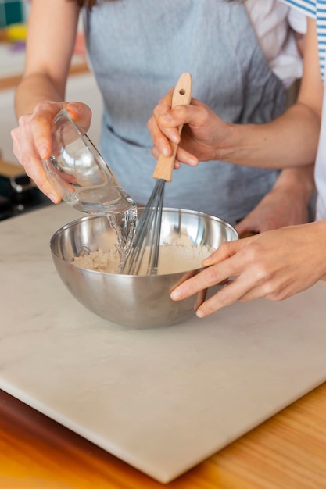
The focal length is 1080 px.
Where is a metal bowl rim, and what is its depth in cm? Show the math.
Pixel: (139, 208)
Opposite edges: (50, 248), (236, 233)
Apparent size = sqrt((236 - 50)^2 + (248 - 233)^2) = 187 px
Physical size ≈ 22.0 cm
Distance = focal length * physical size / apparent size = 1080 * 22.0 / 187 = 127.1 cm
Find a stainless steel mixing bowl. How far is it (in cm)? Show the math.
Pixel: (130, 287)
Opposite edges: (61, 278), (236, 237)
Apparent size = sqrt((236 - 61)^2 + (278 - 237)^2) = 180 px
Physical size ≈ 19.1 cm
Distance = focal length * physical size / apparent size = 1080 * 19.1 / 180 = 114.6 cm
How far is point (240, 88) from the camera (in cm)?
156.8
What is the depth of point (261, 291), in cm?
110.7
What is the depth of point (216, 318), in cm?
120.0
